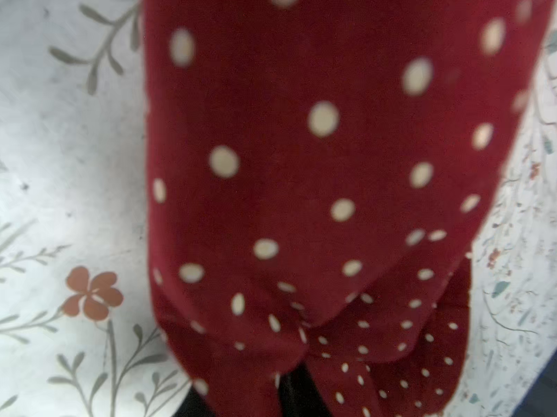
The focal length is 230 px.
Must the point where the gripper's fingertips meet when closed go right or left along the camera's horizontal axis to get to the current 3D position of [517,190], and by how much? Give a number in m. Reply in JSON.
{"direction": "right", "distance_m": 0.210}

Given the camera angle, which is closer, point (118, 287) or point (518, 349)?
point (118, 287)

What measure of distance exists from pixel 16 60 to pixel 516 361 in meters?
0.52

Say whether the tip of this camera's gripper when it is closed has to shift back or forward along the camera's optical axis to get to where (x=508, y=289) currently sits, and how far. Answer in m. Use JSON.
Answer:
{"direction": "forward", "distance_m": 0.170}

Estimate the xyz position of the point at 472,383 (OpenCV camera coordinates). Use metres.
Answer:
(0.210, 0.179, 0.281)

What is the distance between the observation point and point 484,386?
0.30 m

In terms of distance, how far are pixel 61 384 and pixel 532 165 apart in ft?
1.11

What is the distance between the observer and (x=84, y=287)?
72 millimetres

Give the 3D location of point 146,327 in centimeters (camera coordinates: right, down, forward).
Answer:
(-5.1, 4.3, 8.6)

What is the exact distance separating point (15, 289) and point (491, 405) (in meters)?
0.49

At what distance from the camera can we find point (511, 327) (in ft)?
0.98

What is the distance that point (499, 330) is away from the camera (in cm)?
28.2

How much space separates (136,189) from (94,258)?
0.03 meters

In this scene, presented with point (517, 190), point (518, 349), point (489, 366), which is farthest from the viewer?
point (518, 349)

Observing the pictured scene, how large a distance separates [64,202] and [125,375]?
0.07 m

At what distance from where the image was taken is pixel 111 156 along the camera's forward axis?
0.07 m

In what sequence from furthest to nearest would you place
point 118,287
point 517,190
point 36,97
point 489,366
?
1. point 489,366
2. point 517,190
3. point 118,287
4. point 36,97

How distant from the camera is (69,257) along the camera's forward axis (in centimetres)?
6.8

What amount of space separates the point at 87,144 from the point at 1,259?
1.56 inches

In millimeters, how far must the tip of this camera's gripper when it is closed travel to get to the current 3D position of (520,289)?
330

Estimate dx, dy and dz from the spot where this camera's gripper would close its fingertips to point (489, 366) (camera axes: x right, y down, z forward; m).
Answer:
(0.248, 0.120, 0.200)

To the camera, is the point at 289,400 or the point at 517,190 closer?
the point at 289,400

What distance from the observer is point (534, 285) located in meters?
0.30

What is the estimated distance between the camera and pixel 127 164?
7.1cm

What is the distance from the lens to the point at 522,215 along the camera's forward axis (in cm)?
23.7

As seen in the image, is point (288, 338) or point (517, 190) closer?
point (288, 338)

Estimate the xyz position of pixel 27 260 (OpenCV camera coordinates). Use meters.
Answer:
(-0.075, 0.015, 0.063)
